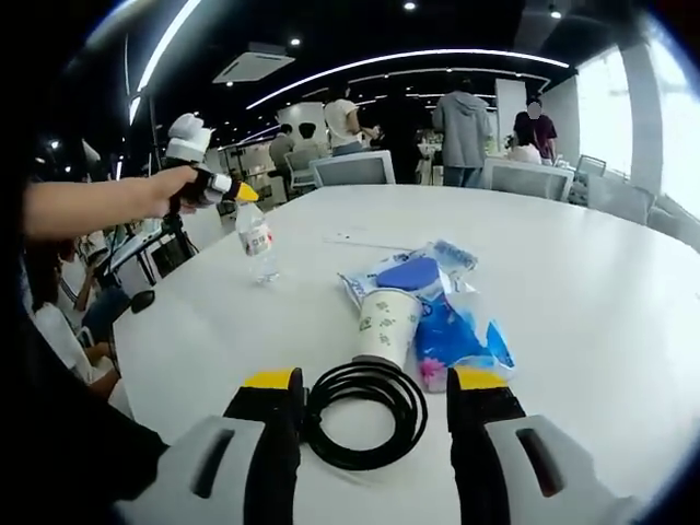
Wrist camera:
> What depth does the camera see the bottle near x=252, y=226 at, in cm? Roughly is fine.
36 centimetres.
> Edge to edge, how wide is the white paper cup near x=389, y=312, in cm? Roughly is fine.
6 centimetres.
